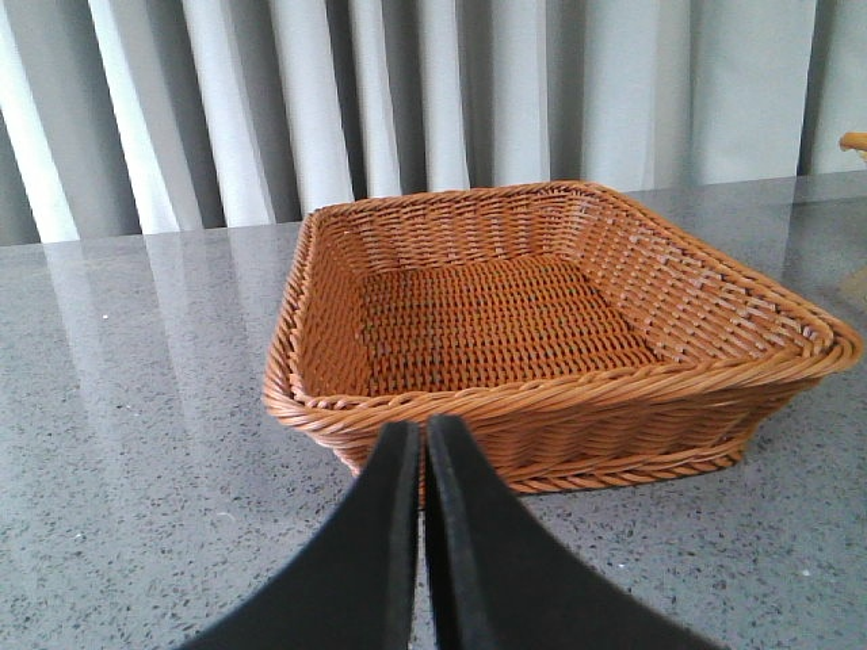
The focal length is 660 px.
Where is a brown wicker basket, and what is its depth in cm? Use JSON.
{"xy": [569, 394], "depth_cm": 23.9}
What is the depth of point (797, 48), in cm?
71.1
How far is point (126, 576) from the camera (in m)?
0.264
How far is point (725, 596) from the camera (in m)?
0.236
